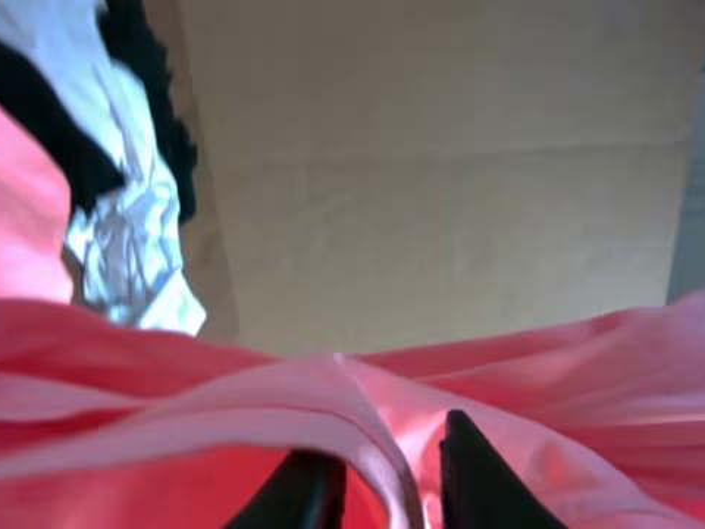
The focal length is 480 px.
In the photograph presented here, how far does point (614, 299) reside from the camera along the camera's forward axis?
2.720 feet

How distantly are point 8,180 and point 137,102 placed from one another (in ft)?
0.476

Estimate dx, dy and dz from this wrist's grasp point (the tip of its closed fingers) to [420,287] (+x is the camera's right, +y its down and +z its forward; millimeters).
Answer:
(119, 7, 765)

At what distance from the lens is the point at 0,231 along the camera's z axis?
1.126 feet

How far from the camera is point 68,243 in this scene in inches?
18.30

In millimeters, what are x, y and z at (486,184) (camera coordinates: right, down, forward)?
(224, -133, 780)

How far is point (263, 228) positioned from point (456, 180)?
1.120 ft

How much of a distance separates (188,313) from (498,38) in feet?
1.904

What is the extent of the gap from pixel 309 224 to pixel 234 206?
13.2 centimetres

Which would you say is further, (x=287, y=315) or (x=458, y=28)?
(x=287, y=315)

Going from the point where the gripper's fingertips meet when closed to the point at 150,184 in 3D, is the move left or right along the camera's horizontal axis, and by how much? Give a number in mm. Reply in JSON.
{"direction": "left", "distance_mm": 208}

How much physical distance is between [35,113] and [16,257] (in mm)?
120

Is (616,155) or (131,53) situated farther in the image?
(616,155)

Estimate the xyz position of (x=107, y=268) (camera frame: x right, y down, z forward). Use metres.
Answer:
(-0.241, 0.004, 0.486)

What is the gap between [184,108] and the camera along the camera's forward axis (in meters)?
0.738

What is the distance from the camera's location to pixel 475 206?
796 mm

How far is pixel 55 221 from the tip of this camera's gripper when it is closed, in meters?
0.389

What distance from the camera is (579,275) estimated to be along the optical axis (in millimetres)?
821

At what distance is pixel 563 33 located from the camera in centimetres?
67.9

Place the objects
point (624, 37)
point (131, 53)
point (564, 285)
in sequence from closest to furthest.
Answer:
point (131, 53) → point (624, 37) → point (564, 285)

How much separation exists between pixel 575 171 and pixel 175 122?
0.597 meters

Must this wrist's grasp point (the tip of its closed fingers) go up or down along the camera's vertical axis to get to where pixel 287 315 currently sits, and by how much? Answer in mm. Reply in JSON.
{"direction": "down", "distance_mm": 61}

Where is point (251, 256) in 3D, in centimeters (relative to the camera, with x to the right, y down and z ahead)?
(-17.8, -1.5, 86.7)

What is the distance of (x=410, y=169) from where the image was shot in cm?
78.5

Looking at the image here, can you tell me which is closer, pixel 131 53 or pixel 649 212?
pixel 131 53

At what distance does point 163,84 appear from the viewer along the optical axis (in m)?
0.506

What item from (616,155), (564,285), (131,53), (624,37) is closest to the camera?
(131,53)
